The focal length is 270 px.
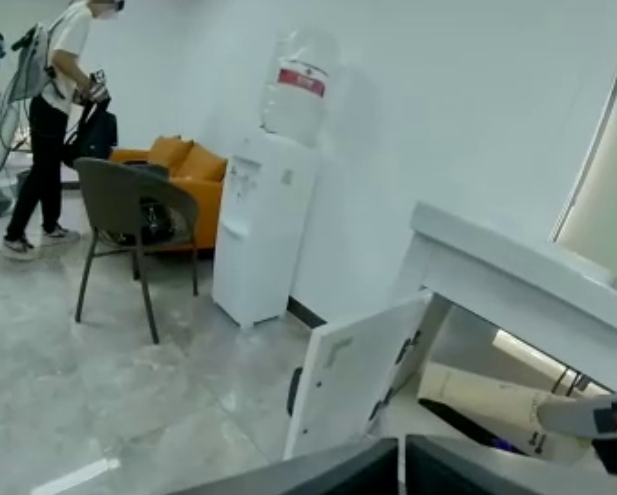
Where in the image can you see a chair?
(108, 198)

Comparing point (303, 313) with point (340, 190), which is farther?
point (303, 313)

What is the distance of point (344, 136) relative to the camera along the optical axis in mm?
1248

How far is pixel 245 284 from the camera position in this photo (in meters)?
1.31

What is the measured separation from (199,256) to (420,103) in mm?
1695

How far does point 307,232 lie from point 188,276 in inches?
32.95

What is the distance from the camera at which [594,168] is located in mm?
641

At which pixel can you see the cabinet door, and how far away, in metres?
(353, 368), 0.364 metres

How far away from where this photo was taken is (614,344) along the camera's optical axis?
0.23 meters

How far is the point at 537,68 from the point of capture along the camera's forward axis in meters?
0.68

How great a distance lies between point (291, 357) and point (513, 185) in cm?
115.7

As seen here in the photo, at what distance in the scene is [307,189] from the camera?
51.86 inches

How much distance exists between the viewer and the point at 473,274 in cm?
40.6

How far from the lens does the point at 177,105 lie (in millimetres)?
2681

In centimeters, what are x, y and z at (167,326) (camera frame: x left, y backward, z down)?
(67.6, -127.8, 33.8)

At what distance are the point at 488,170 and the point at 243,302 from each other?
3.857 feet

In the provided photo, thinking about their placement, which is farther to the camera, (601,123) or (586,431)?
(601,123)

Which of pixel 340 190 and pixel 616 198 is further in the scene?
pixel 340 190

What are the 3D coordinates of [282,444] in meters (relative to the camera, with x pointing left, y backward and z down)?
(0.125, -0.788, 0.630)
